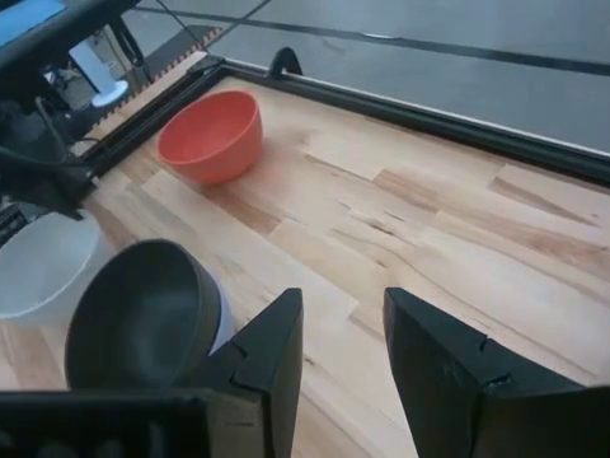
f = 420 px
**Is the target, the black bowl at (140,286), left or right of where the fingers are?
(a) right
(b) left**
b

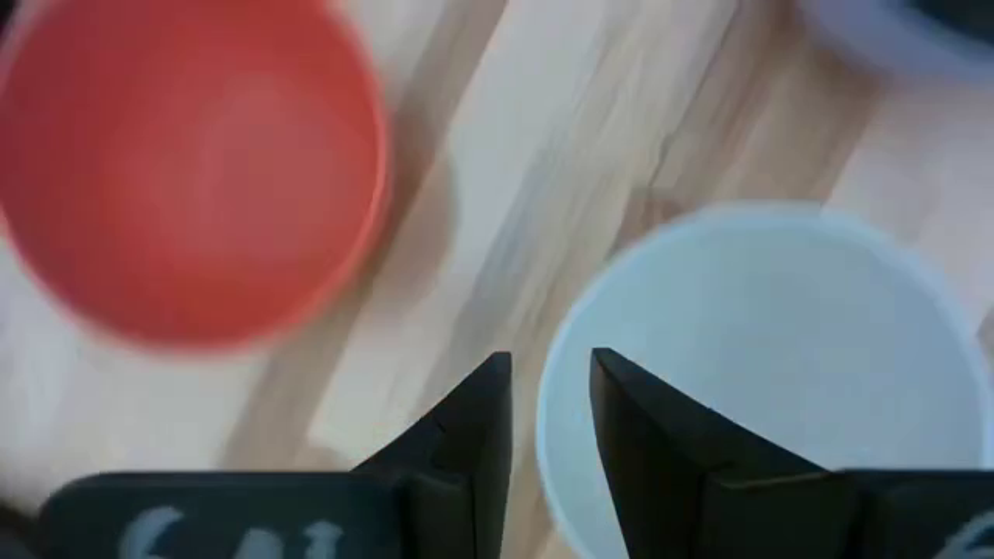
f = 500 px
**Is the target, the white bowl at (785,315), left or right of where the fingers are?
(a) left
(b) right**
b

